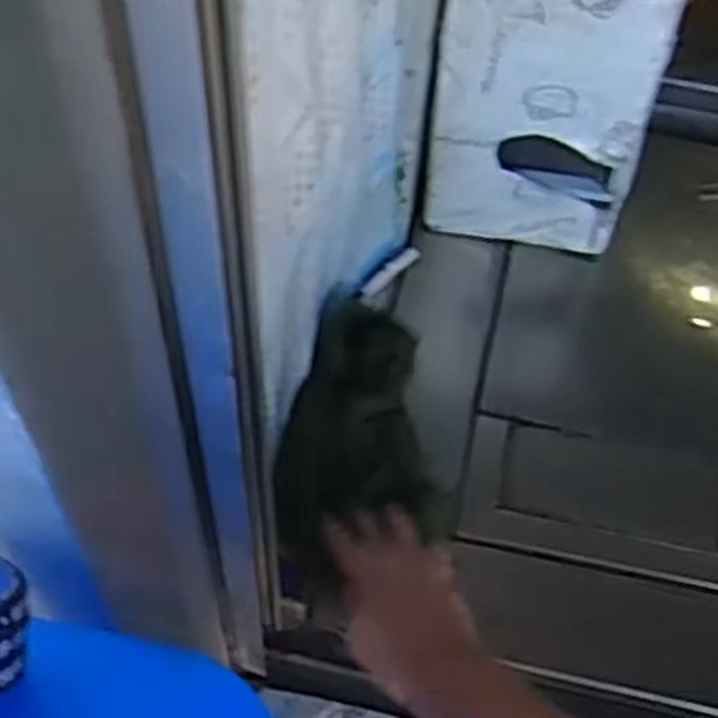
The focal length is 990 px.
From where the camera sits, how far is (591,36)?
2.170 ft

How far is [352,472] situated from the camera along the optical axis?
67.6 centimetres

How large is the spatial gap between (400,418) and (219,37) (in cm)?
45.0

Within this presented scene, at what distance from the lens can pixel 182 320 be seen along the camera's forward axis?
33.1 cm

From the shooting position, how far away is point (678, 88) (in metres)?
0.99

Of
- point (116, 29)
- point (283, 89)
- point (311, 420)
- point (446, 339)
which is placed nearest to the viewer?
point (116, 29)

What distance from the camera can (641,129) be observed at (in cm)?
72.1

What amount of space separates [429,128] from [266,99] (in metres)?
0.36

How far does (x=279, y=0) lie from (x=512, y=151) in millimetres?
395

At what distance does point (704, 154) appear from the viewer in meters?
0.96

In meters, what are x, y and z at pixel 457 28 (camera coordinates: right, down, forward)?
(0.067, -0.227, 0.681)

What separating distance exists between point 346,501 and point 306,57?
1.013ft

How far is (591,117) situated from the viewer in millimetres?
719

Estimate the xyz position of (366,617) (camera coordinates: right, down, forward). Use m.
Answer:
(0.004, 0.150, 0.572)

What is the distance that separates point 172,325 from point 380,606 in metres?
0.29

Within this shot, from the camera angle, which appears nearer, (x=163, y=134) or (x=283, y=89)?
(x=163, y=134)

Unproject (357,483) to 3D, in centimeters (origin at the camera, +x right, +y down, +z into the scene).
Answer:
(-0.1, 8.5, 67.5)

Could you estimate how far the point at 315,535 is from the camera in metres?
0.66

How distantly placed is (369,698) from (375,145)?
1.250ft

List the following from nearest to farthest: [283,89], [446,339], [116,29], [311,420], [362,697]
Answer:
[116,29] → [283,89] → [362,697] → [311,420] → [446,339]

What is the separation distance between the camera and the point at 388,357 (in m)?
0.72

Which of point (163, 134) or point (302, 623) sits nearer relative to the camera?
point (163, 134)

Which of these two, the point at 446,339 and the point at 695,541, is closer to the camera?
the point at 695,541
